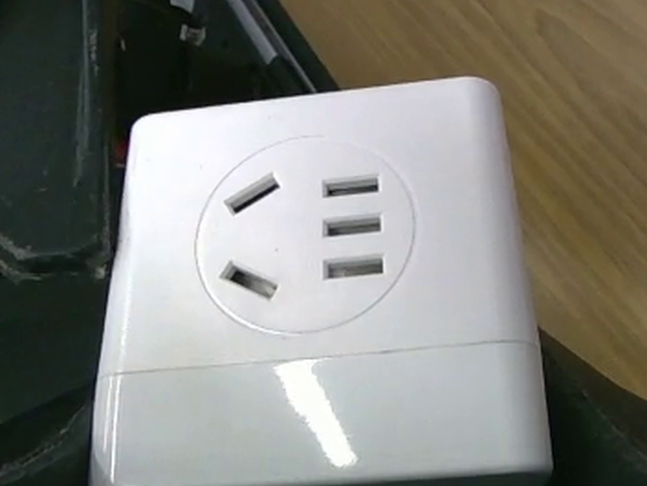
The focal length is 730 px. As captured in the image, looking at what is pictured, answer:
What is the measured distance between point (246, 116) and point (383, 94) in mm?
21

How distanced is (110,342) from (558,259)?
0.870 ft

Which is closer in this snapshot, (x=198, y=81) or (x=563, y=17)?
(x=563, y=17)

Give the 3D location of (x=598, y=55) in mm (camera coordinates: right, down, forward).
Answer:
(125, -85, 320)

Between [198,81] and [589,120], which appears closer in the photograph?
[589,120]

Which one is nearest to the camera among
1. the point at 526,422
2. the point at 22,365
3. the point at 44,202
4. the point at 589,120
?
the point at 526,422

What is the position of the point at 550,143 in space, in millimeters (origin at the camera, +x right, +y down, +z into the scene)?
(107, -46, 333)

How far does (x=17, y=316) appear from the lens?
19.7 centimetres

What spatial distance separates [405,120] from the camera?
103 millimetres

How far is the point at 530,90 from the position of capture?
0.343 metres

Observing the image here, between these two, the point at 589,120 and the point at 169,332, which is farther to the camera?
the point at 589,120

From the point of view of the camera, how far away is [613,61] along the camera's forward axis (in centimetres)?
31.5

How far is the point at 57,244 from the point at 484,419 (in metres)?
0.064

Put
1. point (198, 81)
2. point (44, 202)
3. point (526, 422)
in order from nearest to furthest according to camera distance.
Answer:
point (526, 422) → point (44, 202) → point (198, 81)

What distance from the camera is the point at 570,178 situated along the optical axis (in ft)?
1.063

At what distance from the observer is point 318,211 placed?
98mm

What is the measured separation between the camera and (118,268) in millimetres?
102

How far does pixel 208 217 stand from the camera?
0.102 m

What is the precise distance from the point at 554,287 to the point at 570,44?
0.113 metres

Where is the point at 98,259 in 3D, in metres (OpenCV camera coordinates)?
(-0.032, 0.002, 0.106)

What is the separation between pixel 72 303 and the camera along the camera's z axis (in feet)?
0.656

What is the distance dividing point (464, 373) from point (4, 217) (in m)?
0.069
